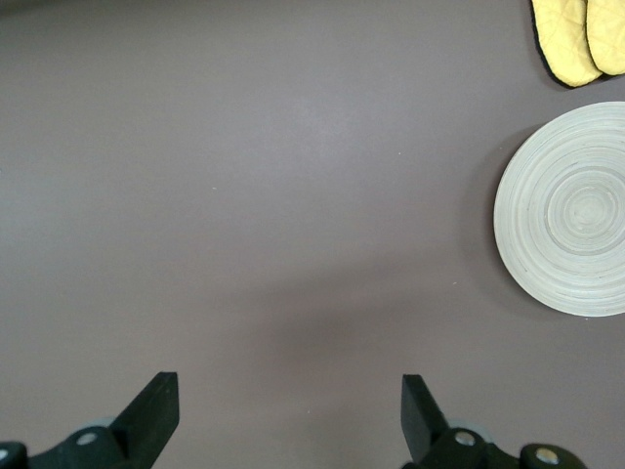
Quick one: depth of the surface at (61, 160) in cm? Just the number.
57.5
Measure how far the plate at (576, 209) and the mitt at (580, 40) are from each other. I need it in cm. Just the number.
23.0
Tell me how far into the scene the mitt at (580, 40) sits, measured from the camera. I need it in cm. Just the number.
50.9
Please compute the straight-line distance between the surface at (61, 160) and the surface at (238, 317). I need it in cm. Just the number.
36.3
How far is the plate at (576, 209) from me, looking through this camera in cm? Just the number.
54.6
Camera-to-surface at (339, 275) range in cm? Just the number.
57.9
